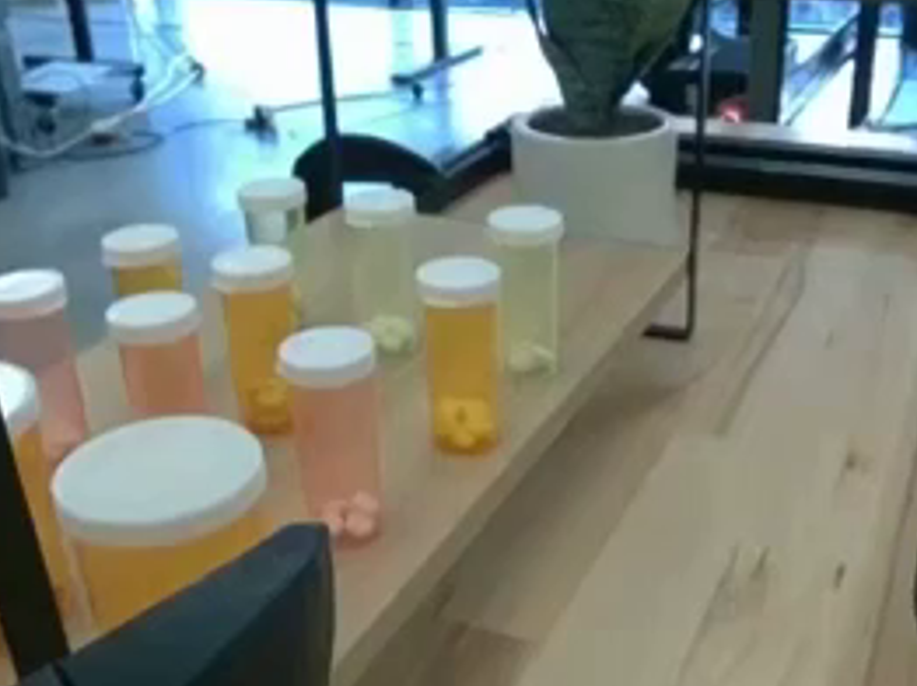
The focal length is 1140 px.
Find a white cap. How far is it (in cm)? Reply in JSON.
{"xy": [155, 484], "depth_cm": 24.8}
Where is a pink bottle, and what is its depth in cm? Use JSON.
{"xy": [327, 365], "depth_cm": 30.4}
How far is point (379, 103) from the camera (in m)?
3.335
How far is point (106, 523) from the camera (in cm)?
23.4
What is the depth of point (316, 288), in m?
0.515
